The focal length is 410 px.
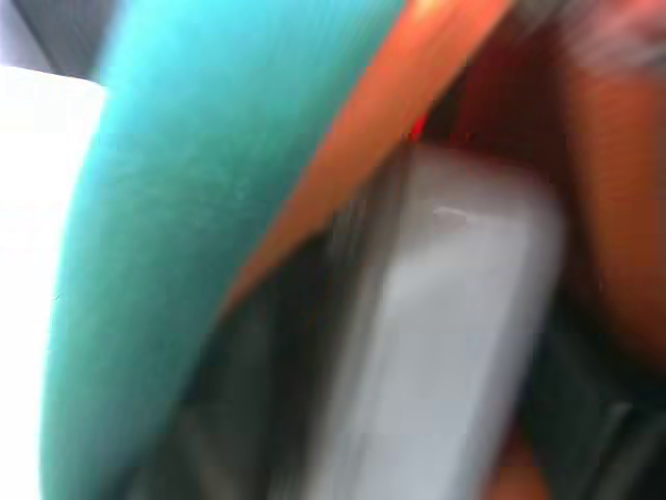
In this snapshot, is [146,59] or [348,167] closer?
[146,59]

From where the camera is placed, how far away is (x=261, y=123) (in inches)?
2.45

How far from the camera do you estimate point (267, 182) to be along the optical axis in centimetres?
6.6

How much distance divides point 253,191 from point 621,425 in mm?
68

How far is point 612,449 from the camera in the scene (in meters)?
0.064

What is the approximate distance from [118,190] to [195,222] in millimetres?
12

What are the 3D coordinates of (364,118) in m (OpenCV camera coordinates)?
(0.005, -0.022, 0.068)

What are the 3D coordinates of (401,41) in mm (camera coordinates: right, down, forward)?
(10, -31, 60)

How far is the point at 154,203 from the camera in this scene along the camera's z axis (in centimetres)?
6.2

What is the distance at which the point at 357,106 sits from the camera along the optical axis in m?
0.066

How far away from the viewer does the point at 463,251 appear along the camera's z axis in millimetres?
62

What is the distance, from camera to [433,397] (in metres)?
0.063

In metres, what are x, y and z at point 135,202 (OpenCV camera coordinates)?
(-0.030, -0.007, 0.062)

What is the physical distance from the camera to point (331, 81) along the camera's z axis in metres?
0.061

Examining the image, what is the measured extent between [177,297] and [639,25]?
0.093 meters

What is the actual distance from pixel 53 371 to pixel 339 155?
0.063 m

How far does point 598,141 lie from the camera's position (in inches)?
2.90

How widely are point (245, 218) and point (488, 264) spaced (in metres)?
0.040

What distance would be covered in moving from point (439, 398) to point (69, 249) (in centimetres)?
6.4
